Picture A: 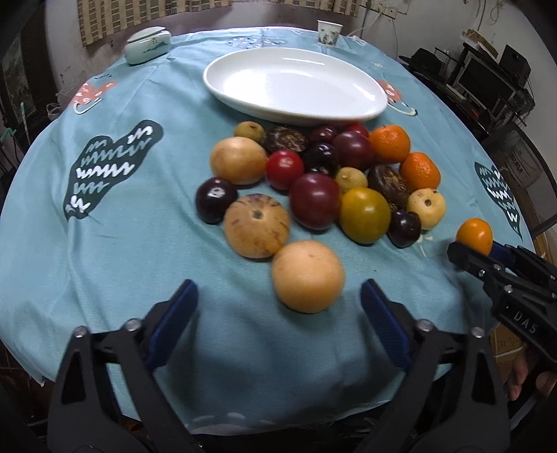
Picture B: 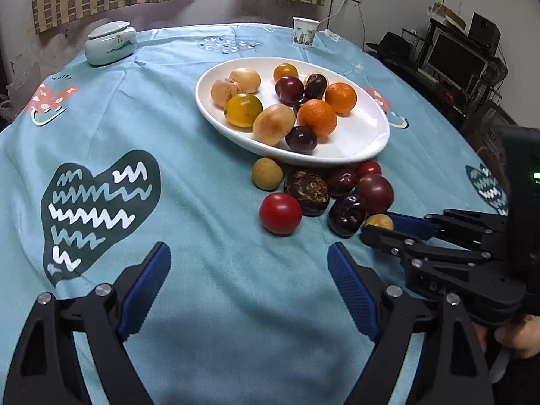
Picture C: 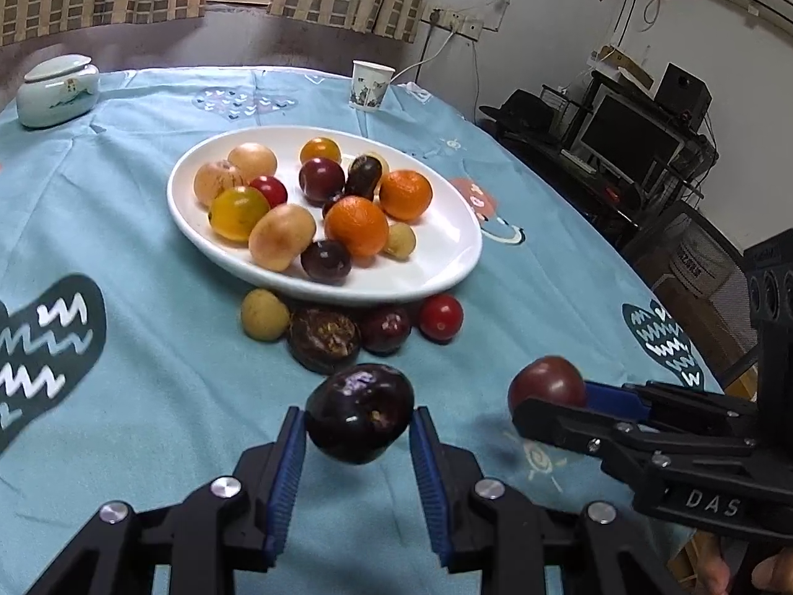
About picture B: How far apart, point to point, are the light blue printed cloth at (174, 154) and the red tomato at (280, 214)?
12.9 centimeters
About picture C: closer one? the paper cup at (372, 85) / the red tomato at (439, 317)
The red tomato
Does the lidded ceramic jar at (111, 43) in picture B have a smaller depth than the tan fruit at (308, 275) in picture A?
Nope
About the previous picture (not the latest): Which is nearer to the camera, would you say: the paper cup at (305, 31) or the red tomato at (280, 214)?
The red tomato
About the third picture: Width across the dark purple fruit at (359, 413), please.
3.6 centimeters
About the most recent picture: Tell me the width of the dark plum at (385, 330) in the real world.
2.9 centimeters
